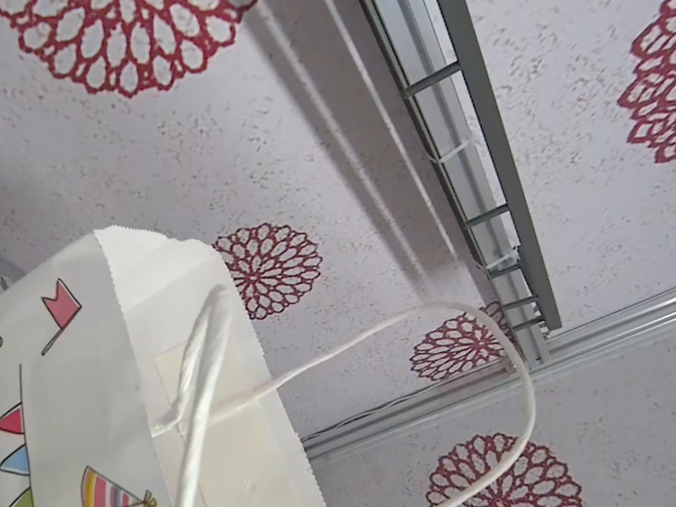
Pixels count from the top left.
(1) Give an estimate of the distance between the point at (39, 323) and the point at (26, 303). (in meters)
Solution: Somewhere around 0.009 m.
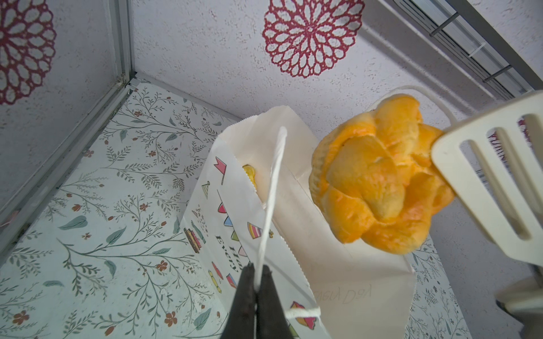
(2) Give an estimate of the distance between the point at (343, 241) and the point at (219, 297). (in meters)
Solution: Somewhere around 0.294 m.
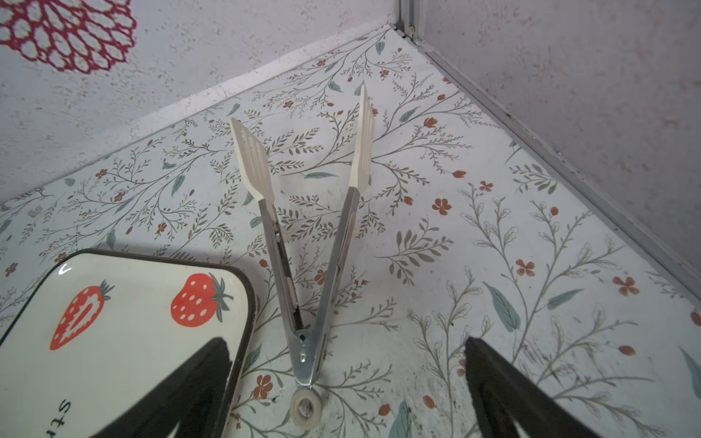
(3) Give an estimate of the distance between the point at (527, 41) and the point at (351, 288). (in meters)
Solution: Somewhere around 0.314 m.
